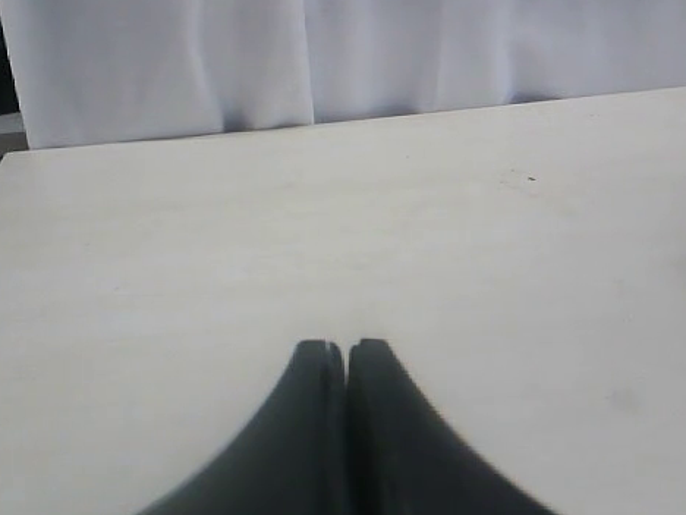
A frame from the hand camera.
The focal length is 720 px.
[request] What's the distance to the surface at <546, 162> from the camera position (millimetres)?
[reply] Maybe 601 millimeters.
[request] Tell me if the surface at <504, 511> is farther away than the surface at <436, 236>. Answer yes or no.
[reply] No.
[request] Which is closer to where the photo was taken from, the surface at <110, 234> or the surface at <566, 301>?
[reply] The surface at <566, 301>, it seems.
[request] Which one is more in the foreground, the surface at <128, 182> or the surface at <72, 289>?
[reply] Should be the surface at <72, 289>.
[request] I'm wondering how far the surface at <110, 234> is from the surface at <72, 289>. Measure in millimetres.
[reply] 69 millimeters or so.
[request] Estimate the true distance between the surface at <504, 511> and the surface at <128, 182>. Measure in millimetres.
[reply] Just about 581 millimeters.
